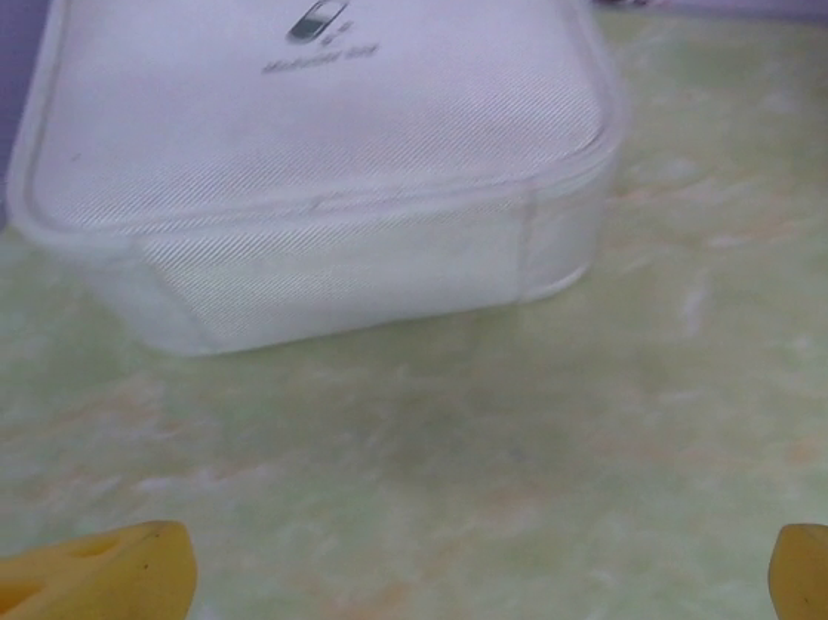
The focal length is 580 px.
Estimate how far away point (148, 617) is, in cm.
8.3
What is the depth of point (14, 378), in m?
0.288
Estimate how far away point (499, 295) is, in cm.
29.2
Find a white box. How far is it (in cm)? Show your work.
Position in the image: (261, 162)
Edges: (11, 167), (612, 167)
Apparent size = 612 - 11 = 601 px
Physical size: about 24.3 cm
Depth = focal length * physical size / apparent size = 580 * 24.3 / 601 = 23.5 cm
